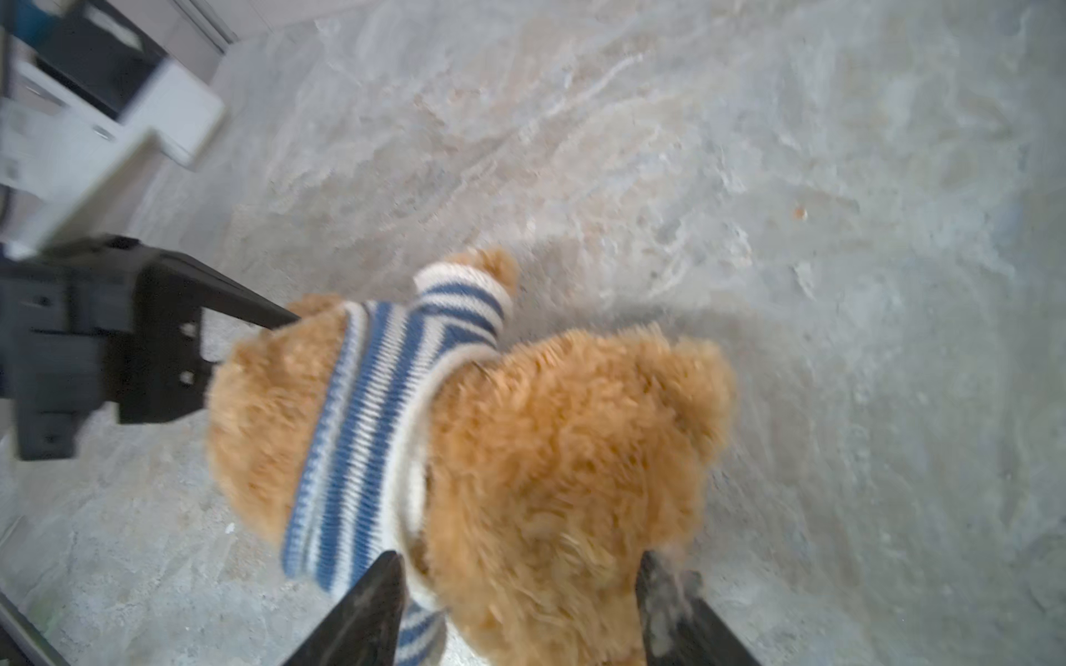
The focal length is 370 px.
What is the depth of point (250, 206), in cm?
42.5
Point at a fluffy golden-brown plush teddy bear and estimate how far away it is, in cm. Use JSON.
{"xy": [519, 465], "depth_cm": 12.5}
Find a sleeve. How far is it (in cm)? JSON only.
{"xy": [461, 294], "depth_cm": 17.7}
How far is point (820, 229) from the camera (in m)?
0.215
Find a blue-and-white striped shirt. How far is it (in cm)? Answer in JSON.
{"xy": [361, 495], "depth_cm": 13.0}
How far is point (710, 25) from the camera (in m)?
0.288
